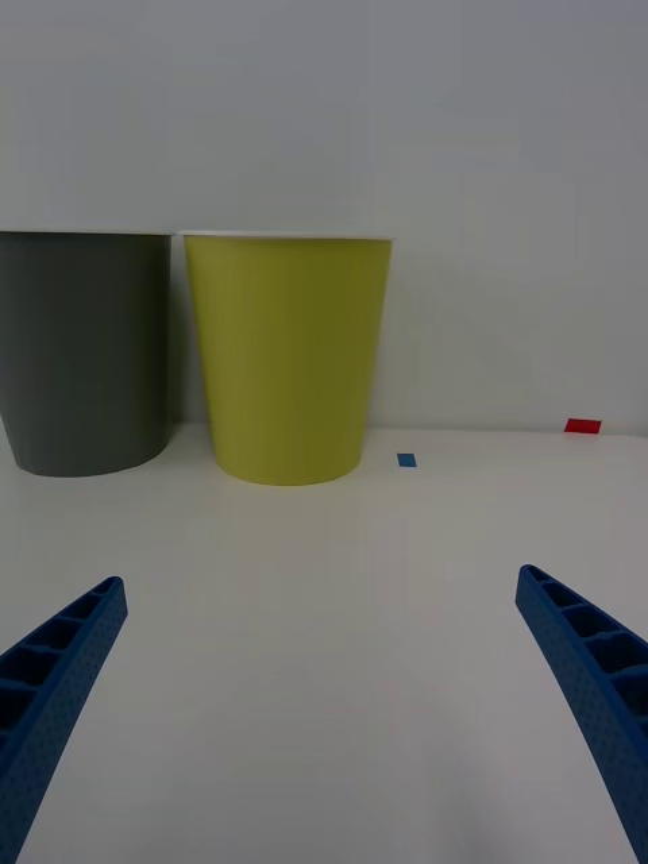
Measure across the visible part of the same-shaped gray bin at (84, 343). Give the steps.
True size: about 22.6 cm
Edge pixels: (85, 234), (85, 474)
Size in pixels = 474 - 234 = 240 px
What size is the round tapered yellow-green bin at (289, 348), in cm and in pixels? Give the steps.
True size: about 22.6 cm
Edge pixels: (279, 484), (288, 236)
Size in pixels = sqrt((288 - 279)^2 + (484 - 236)^2) = 248 px
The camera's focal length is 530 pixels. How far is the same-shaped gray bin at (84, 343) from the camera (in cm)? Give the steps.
Depth = focal length * true size / size in pixels = 530 * 22.6 / 240 = 49.9 cm
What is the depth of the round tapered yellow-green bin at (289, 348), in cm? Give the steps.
Depth = focal length * true size / size in pixels = 530 * 22.6 / 248 = 48.3 cm
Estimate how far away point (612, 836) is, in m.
0.215
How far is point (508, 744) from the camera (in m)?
0.253
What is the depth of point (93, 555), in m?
0.393
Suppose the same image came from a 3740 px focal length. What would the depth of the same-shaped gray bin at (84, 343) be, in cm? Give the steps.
Depth = focal length * true size / size in pixels = 3740 * 22.6 / 240 = 352.2 cm
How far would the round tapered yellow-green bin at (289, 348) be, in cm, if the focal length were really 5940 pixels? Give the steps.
Depth = focal length * true size / size in pixels = 5940 * 22.6 / 248 = 541.3 cm
